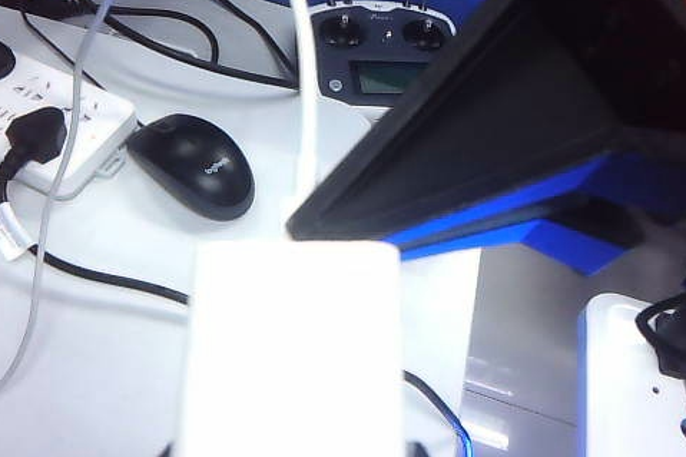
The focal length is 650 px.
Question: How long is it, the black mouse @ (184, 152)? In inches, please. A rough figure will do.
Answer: 4 in

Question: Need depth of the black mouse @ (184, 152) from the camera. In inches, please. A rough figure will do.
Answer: 19 in

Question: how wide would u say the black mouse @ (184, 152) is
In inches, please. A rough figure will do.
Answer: 2 in

